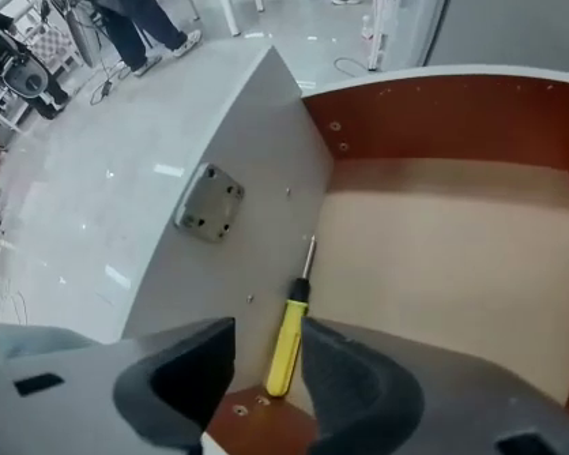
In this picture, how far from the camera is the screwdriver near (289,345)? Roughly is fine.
~7 inches

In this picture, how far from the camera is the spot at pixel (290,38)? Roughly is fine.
~38 inches

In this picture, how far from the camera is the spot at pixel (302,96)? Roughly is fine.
~7 inches

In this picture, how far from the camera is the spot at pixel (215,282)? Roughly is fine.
~5 inches

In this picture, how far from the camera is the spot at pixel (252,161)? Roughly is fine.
~5 inches

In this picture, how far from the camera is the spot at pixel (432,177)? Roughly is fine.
~7 inches

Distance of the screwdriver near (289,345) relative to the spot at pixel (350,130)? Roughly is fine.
~9 inches

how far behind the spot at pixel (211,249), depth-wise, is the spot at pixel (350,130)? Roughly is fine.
~3 inches

